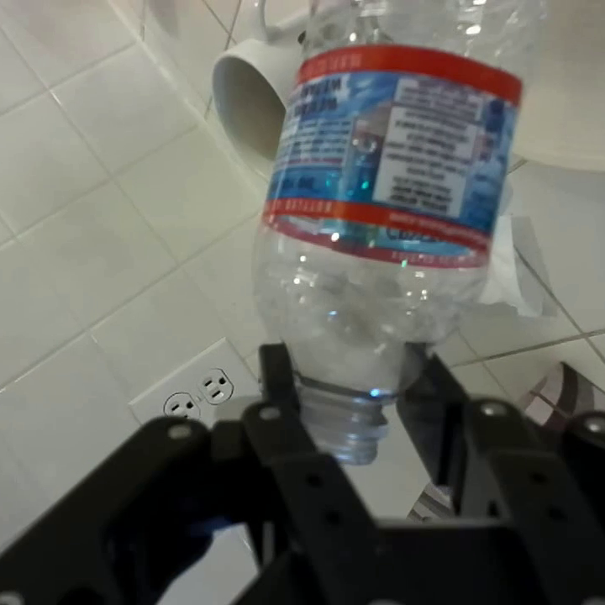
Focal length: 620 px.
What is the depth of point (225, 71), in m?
0.349
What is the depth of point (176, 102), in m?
0.640
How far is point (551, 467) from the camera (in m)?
0.099
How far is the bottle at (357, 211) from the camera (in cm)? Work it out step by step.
True span ≈ 5.4 cm
Edges: (268, 192), (490, 241)
Span in pixels = √((490 - 268)² + (241 - 192)²) = 227 px
Distance from the camera = focal length × true span / span in pixels = 620 × 5.4 / 227 = 14.7 cm
